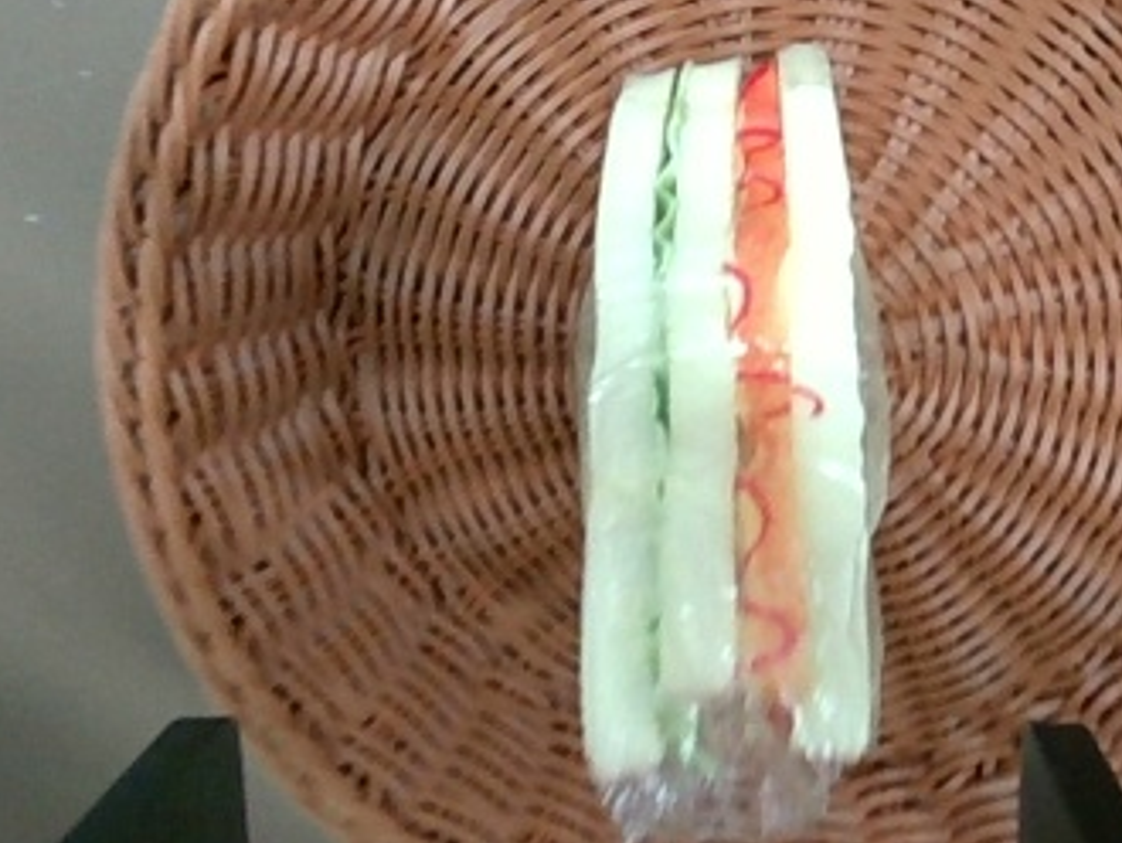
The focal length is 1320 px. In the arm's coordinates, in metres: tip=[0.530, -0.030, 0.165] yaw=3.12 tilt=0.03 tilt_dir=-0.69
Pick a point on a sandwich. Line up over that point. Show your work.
Sandwich: at (732, 440)
Where the gripper would land: (671, 600)
Gap right in the image ≈ 0.011 m
Gap up in the image ≈ 0.022 m
Image right, in the arm's axes = (cos(yaw), sin(yaw)) = (cos(3.12), sin(3.12)) = (-1.000, 0.022)
Image up, in the arm's axes = (-sin(yaw), cos(yaw)) = (-0.022, -1.000)
Move = gap right × image right + gap up × image up = 0.011 × (-1.000, 0.022) + 0.022 × (-0.022, -1.000) = (-0.011, -0.022) m
Target = tip + move = (0.530, -0.030) + (-0.011, -0.022) = (0.519, -0.052) m
Distance to move = √((-0.011)² + (-0.022)²) = 0.025 m
Lined up to begin with (within 0.02 m)? 0.025 ≥ 0.02, so no
